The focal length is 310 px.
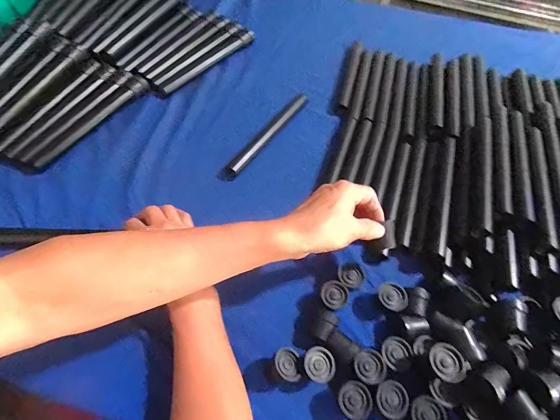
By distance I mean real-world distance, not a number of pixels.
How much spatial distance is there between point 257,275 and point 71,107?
45.8 cm

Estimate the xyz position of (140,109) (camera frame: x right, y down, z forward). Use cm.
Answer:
(-26.2, -18.8, 58.0)

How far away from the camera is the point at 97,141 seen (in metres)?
0.537

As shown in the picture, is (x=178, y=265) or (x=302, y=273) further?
(x=302, y=273)

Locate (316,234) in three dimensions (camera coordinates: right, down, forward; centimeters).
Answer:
(3.7, 2.5, 31.7)

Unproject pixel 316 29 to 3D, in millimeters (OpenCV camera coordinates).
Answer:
(90, -443, 761)

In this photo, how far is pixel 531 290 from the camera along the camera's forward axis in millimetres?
424

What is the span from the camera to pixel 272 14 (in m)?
0.770

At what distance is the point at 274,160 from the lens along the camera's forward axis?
20.98 inches

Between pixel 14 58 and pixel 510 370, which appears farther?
pixel 14 58

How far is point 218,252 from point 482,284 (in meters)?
0.356

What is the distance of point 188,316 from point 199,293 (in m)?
0.031

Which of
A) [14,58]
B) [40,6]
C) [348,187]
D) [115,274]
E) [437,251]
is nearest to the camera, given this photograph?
[115,274]

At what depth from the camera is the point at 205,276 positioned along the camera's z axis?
0.997 ft

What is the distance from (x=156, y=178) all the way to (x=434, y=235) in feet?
1.441

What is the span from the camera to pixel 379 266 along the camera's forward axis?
1.480ft

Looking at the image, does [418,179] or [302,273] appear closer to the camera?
[302,273]

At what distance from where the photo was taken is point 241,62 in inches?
25.74

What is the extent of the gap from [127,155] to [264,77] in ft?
1.005

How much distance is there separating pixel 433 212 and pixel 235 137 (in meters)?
0.346

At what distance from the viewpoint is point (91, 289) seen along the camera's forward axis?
25.5 centimetres

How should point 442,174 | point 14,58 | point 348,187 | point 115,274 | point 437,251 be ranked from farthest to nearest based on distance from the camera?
point 14,58 > point 442,174 > point 437,251 > point 348,187 > point 115,274

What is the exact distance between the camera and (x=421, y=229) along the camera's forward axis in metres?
0.454
